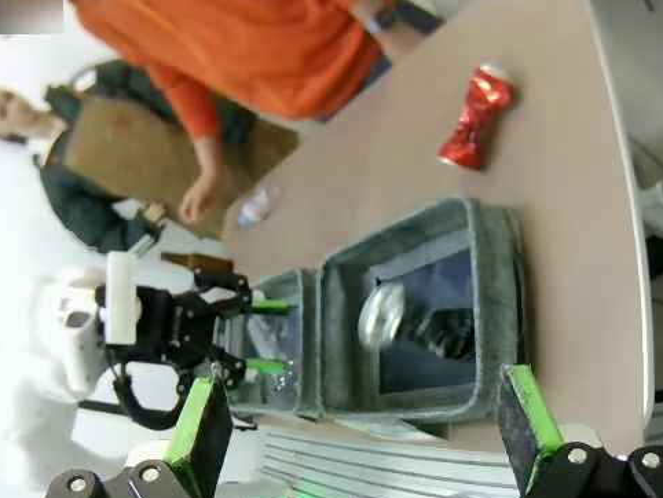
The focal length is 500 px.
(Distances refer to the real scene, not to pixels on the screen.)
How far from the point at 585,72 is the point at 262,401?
0.757m

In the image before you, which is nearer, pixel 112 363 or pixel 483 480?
pixel 112 363

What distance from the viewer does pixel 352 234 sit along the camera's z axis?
2.692ft

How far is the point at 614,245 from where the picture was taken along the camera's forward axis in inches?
16.07

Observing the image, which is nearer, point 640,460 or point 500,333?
point 640,460

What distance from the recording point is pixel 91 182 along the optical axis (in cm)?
145.5

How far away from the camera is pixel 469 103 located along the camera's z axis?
1.829 ft

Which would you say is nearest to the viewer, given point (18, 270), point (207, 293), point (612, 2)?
point (207, 293)

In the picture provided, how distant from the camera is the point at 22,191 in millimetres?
1555

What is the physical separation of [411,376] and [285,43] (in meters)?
0.633

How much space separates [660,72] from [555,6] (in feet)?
2.920

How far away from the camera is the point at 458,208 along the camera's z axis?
1.730 ft

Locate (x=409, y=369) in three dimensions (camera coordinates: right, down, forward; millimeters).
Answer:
(97, 152, 615)

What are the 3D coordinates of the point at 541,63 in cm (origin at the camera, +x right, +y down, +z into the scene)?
(24.4, -21.6, 52.4)

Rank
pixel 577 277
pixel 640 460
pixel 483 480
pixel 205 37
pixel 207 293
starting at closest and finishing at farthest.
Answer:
pixel 640 460 < pixel 577 277 < pixel 207 293 < pixel 483 480 < pixel 205 37

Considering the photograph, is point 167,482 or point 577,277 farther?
point 577,277

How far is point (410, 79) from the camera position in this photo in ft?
2.505

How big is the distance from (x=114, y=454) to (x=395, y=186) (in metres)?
1.359

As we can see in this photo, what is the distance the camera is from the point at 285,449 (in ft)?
3.768

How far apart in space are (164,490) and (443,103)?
667 millimetres

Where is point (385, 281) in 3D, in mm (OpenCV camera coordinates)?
(75, 45, 687)

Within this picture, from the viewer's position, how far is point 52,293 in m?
0.469

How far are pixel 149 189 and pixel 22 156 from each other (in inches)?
23.26
